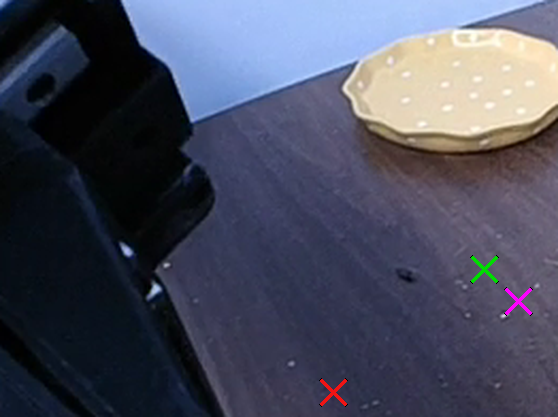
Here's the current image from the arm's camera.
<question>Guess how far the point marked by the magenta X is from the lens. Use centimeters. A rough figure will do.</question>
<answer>41 cm.</answer>
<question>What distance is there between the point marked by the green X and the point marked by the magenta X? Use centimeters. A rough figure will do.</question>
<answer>3 cm.</answer>
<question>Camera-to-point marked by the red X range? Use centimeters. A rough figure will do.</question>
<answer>38 cm.</answer>
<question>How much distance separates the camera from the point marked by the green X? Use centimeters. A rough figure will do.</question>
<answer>43 cm.</answer>
